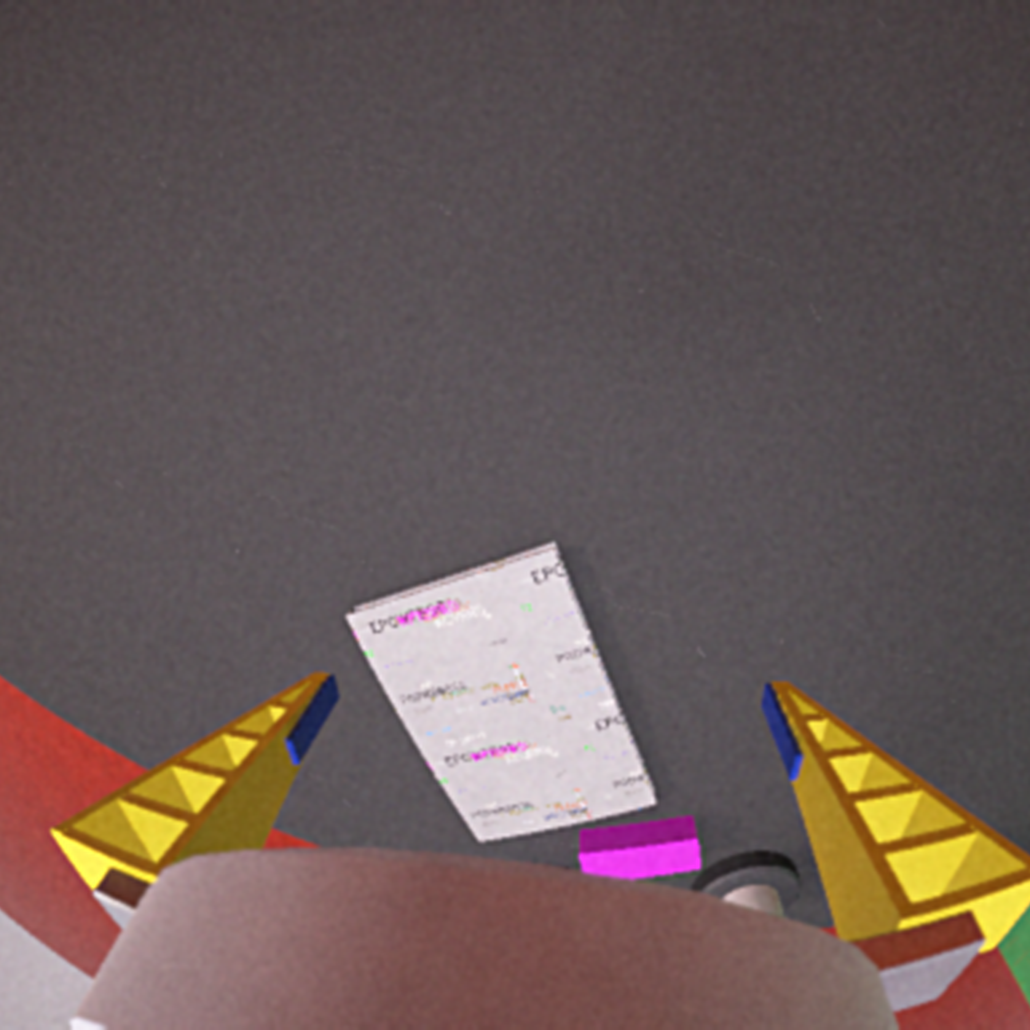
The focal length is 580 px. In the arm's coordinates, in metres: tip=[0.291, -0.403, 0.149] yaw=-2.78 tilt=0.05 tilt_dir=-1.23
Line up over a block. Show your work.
Block: pixel (642, 848)
Going straight down, the gripper lands at: (575, 481)
Error right in the image ≈ 0.045 m
Error up in the image ≈ -0.248 m
Image right, in the arm's axes = (cos(yaw), sin(yaw)) = (cos(-2.78), sin(-2.78)) = (-0.935, -0.354)
Image up, in the arm's axes = (-sin(yaw), cos(yaw)) = (0.354, -0.935)
Move = error right * image right + error up * image up = 0.045 * (-0.935, -0.354) + (-0.248) * (0.354, -0.935) = (-0.130, 0.216) m
New position = tip + move = (0.291, -0.403) + (-0.130, 0.216) = (0.161, -0.187) m
Length of the move = sqrt((-0.130)^2 + 0.216^2) = 0.252 m
Lined up to begin with (within 0.02 m)? 0.252 >= 0.02, so no
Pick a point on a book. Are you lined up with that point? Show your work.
Book: pixel (508, 696)
Going straight down, the gripper lands at: (575, 481)
Error right in the image ≈ -0.040 m
Error up in the image ≈ -0.126 m
Image right, in the arm's axes = (cos(yaw), sin(yaw)) = (cos(-2.78), sin(-2.78)) = (-0.935, -0.354)
Image up, in the arm's axes = (-sin(yaw), cos(yaw)) = (0.354, -0.935)
Move = error right * image right + error up * image up = -0.040 * (-0.935, -0.354) + (-0.126) * (0.354, -0.935) = (-0.007, 0.132) m
New position = tip + move = (0.291, -0.403) + (-0.007, 0.132) = (0.284, -0.271) m
Length of the move = sqrt((-0.007)^2 + 0.132^2) = 0.132 m
Lined up (within 0.02 m)? 0.132 >= 0.02, so no
